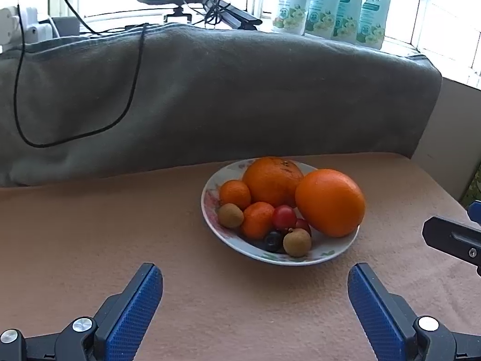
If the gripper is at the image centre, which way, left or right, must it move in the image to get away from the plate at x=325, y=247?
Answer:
left
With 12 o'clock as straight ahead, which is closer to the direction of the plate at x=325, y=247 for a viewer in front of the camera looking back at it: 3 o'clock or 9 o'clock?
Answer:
9 o'clock
